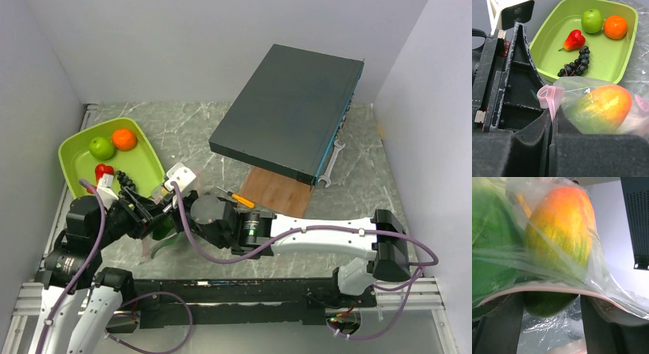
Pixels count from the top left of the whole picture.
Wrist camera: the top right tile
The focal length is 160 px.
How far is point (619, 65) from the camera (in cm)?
48.9
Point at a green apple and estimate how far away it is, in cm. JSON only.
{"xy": [592, 21], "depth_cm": 53.5}
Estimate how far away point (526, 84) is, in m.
0.150
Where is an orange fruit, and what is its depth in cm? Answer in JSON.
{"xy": [615, 27], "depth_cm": 53.0}
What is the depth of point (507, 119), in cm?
13.7
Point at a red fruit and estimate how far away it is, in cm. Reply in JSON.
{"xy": [574, 39], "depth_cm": 52.0}
